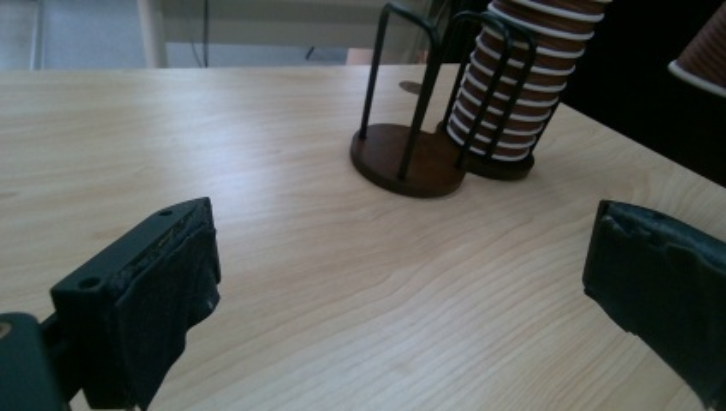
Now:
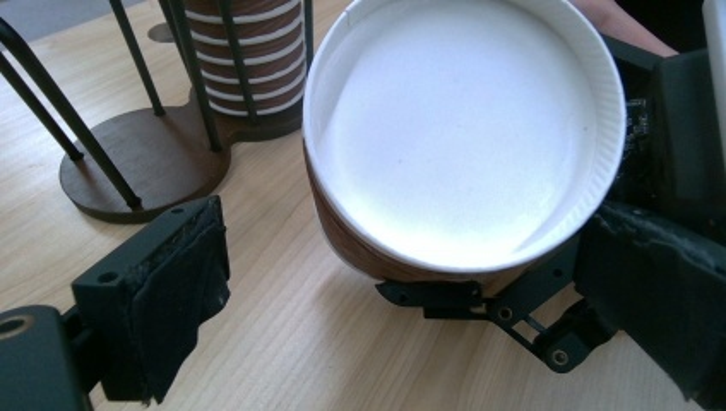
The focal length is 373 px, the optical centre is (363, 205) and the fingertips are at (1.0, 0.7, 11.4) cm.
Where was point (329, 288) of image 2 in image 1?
[547, 288]
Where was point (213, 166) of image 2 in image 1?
[452, 178]
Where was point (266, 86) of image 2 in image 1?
[509, 138]
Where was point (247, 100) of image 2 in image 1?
[492, 143]
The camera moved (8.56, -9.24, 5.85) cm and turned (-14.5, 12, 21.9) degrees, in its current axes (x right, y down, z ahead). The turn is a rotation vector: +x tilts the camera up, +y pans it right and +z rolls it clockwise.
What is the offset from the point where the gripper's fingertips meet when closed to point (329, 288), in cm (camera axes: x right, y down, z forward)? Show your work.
Same point in image 1: (547, 288)
Lens distortion: small
With the camera's turn undone = (547, 288) rotated by (14.5, -12, -21.9) degrees = (458, 137)
Disparity in y = 137 - 288 = -151 px
Pixels from centre = 137 - 205 = -68 px
Depth = (focal length * move down - pixels from centre * move ahead) / disparity = (373 * (-9.24) - (-68) * 5.85) / (-151) = (-3446.52 - (-397.8)) / (-151) = -3048.72 / (-151) = 20.2 cm
Right of the camera = (x - centre x) * depth / focal length = (329 - 363) * 20.2 / 373 = -1.8 cm
Down from the camera = (y - centre y) * depth / focal length = (288 - 205) * 20.2 / 373 = 4.5 cm
From the fingertips = (right, down, depth) - fingertips = (-1.8, 4.5, 20.2) - (1.0, 0.7, 11.4) = (-2.8, 3.8, 8.8) cm
Would closing now pinch that exact spot? no
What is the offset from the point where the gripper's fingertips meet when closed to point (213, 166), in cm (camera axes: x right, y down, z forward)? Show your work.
Same point in image 1: (452, 178)
Lens distortion: small
With the camera's turn undone = (452, 178) rotated by (14.5, -12, -21.9) degrees = (341, 65)
Disparity in x = 341 - 213 = 128 px
Pixels from centre = 341 - 363 = -22 px
Depth = (focal length * move right - pixels from centre * move ahead) / disparity = (373 * 8.56 - (-22) * 5.85) / 128 = (3192.88 - (-128.7)) / 128 = 3321.58 / 128 = 25.9 cm
Right of the camera = (x - centre x) * depth / focal length = (213 - 363) * 25.9 / 373 = -10.4 cm
Down from the camera = (y - centre y) * depth / focal length = (166 - 205) * 25.9 / 373 = -2.7 cm
From the fingertips = (right, down, depth) - fingertips = (-10.4, -2.7, 25.9) - (1.0, 0.7, 11.4) = (-11.4, -3.4, 14.5) cm
Would closing now pinch that exact spot? no
